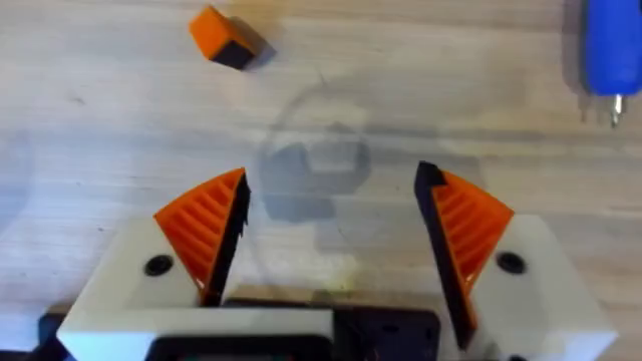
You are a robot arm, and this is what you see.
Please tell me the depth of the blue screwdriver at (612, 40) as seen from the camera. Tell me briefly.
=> The blue screwdriver at (612, 40) is at a depth of 10.7 inches.
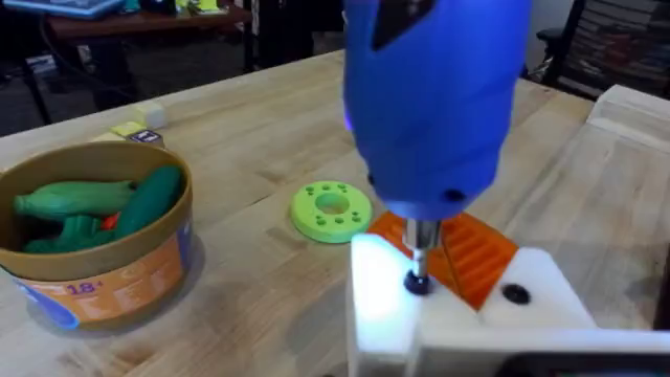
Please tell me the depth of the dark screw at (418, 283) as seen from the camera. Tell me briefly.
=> The dark screw at (418, 283) is at a depth of 4.5 inches.
